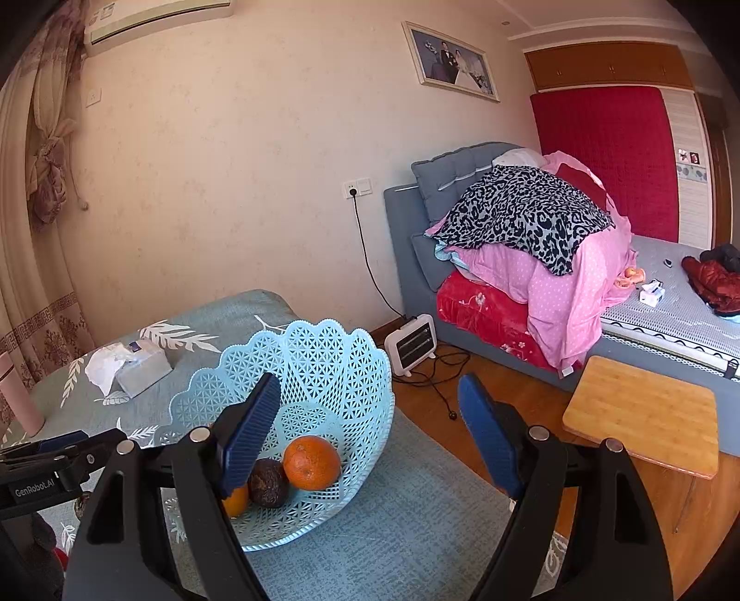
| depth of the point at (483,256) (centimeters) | 122 |
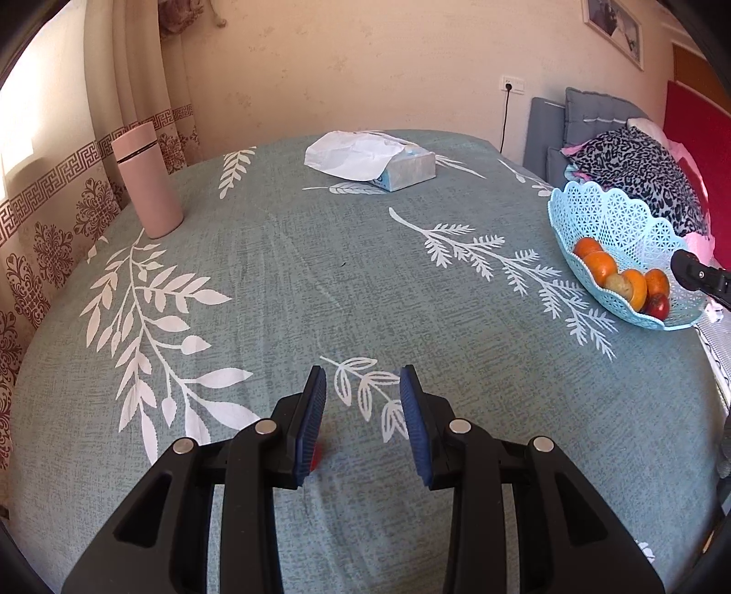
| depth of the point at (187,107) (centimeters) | 74 |
